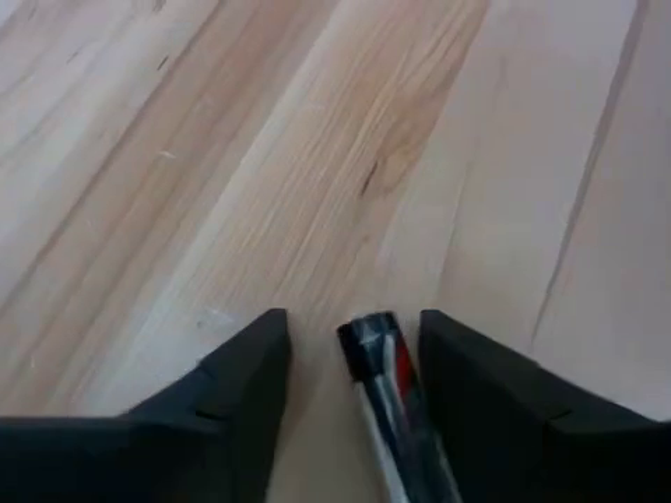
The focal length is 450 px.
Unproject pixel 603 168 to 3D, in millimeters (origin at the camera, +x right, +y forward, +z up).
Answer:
(62, 109, 19)

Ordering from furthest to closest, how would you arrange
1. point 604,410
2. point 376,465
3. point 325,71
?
point 325,71 > point 376,465 > point 604,410

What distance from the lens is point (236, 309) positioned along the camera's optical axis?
93 millimetres

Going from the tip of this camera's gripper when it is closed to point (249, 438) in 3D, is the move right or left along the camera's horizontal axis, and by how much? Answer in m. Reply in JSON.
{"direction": "left", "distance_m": 0.018}

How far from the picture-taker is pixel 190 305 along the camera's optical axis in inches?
3.64

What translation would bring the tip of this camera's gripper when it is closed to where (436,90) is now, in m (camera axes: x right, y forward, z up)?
(0.020, 0.001, 0.059)

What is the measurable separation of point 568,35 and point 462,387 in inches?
3.73

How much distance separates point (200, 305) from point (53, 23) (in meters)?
0.079

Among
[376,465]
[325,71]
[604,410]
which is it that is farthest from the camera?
[325,71]

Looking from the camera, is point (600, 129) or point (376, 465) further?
point (600, 129)

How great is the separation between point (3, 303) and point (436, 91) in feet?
0.351

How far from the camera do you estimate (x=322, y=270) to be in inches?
3.81

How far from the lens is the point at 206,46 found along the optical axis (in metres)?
0.108

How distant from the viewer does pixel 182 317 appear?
0.300 feet

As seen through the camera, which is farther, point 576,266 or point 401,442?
point 576,266

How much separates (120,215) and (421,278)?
0.217 ft

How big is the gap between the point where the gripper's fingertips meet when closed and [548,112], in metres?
0.071

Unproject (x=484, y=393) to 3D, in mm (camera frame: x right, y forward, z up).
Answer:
(24, 73, -23)

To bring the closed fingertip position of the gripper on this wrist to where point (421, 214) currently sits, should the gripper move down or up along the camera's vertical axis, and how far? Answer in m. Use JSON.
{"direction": "up", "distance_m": 0.028}

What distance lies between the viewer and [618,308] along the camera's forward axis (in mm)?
101

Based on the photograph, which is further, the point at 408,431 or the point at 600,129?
the point at 600,129

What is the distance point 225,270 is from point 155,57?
0.181 ft

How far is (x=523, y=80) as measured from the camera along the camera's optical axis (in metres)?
0.113

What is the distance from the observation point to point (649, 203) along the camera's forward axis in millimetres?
108

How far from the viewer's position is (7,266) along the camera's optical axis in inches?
3.58

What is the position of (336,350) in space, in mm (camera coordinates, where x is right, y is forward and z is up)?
(0, 89, -19)

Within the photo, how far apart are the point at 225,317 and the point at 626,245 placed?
3.55 inches
